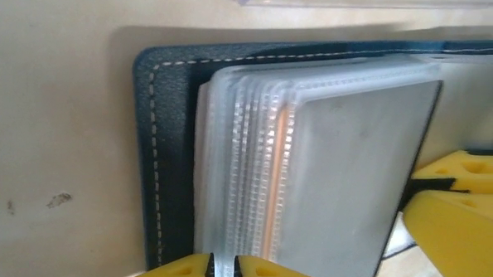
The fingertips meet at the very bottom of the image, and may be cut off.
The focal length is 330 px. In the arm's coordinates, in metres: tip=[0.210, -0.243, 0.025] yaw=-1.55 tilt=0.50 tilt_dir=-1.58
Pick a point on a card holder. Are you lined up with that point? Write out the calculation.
Card holder: at (157, 157)
Where the gripper would land: (224, 269)
Gap right in the image: about -0.013 m
Gap up in the image: about 0.035 m
Image right, in the arm's axes = (cos(yaw), sin(yaw)) = (cos(-1.55), sin(-1.55)) = (0.021, -1.000)
Image up, in the arm's axes = (-sin(yaw), cos(yaw)) = (1.000, 0.021)
Move = gap right * image right + gap up * image up = -0.013 * (0.021, -1.000) + 0.035 * (1.000, 0.021) = (0.035, 0.014) m
Goal = tip + move = (0.210, -0.243) + (0.035, 0.014) = (0.245, -0.229) m
Length of the move = sqrt(0.035^2 + 0.014^2) = 0.038 m
Lined up (within 0.02 m)? 0.038 >= 0.02, so no
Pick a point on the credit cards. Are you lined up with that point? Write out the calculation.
Credit cards: at (344, 173)
Where the gripper would land: (224, 269)
Gap right in the image: about 0.038 m
Gap up in the image: about 0.023 m
Image right, in the arm's axes = (cos(yaw), sin(yaw)) = (cos(-1.55), sin(-1.55)) = (0.021, -1.000)
Image up, in the arm's axes = (-sin(yaw), cos(yaw)) = (1.000, 0.021)
Move = gap right * image right + gap up * image up = 0.038 * (0.021, -1.000) + 0.023 * (1.000, 0.021) = (0.024, -0.038) m
Goal = tip + move = (0.210, -0.243) + (0.024, -0.038) = (0.234, -0.281) m
Length of the move = sqrt(0.024^2 + (-0.038)^2) = 0.045 m
Lined up (within 0.02 m)? 0.045 >= 0.02, so no
